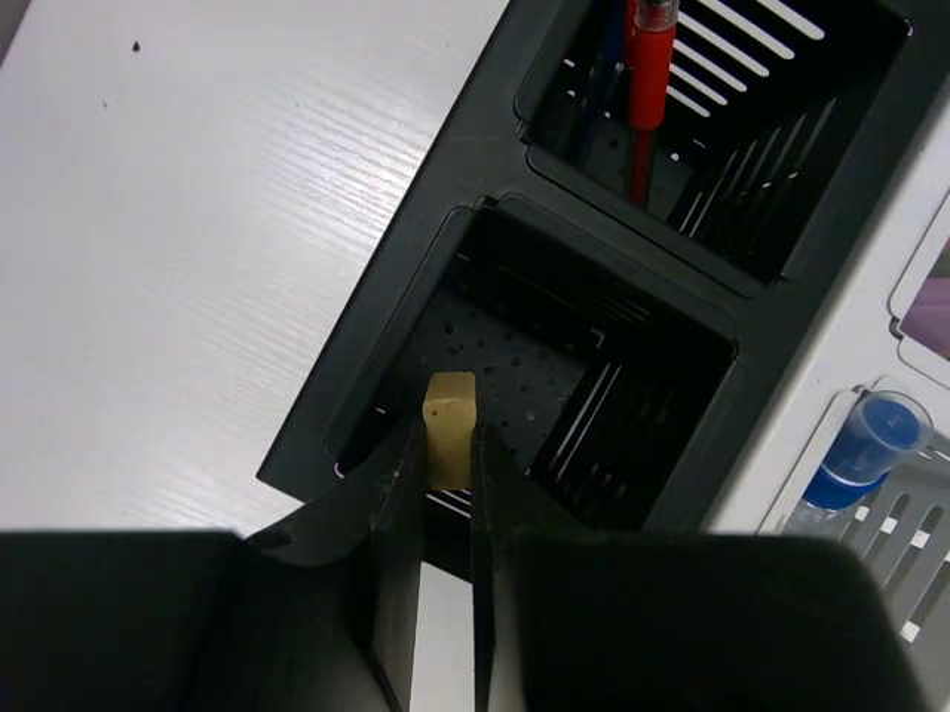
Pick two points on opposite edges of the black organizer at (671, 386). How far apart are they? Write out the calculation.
Actual size ~ 10.5 cm
Edge pixels: (432, 150), (798, 346)
Apparent size = sqrt((798 - 432)**2 + (346 - 150)**2) = 415 px
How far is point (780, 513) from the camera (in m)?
0.151
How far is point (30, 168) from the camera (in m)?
0.246
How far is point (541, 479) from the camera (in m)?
0.231
